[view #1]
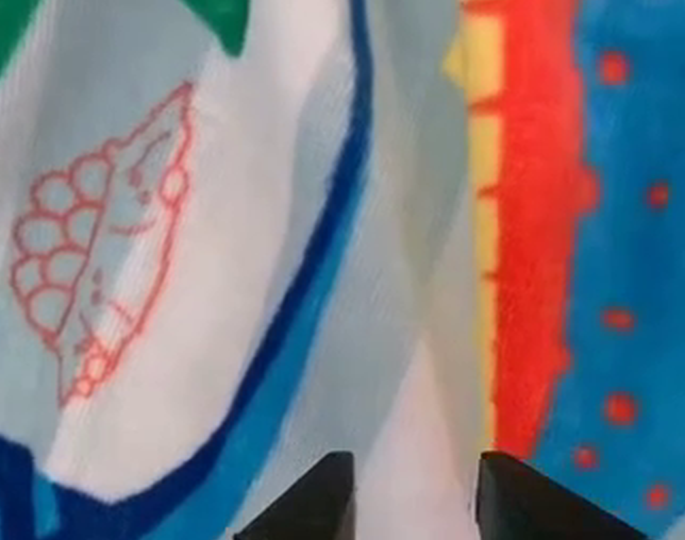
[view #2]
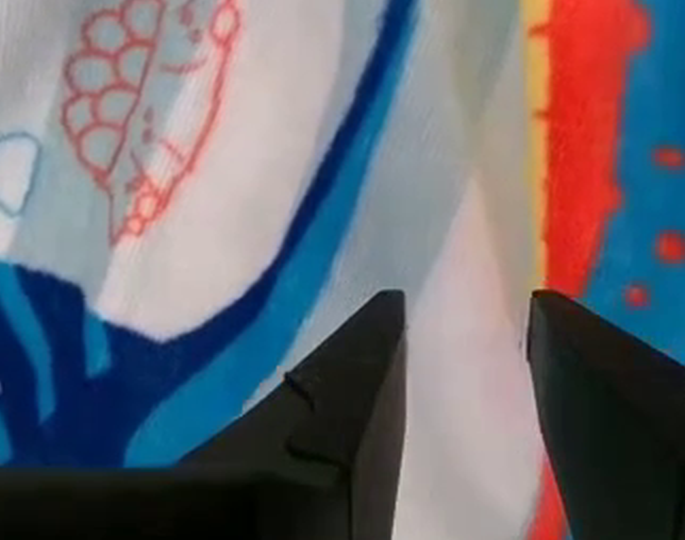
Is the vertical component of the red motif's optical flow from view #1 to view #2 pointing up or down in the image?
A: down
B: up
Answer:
B
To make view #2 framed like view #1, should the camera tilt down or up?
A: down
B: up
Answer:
B
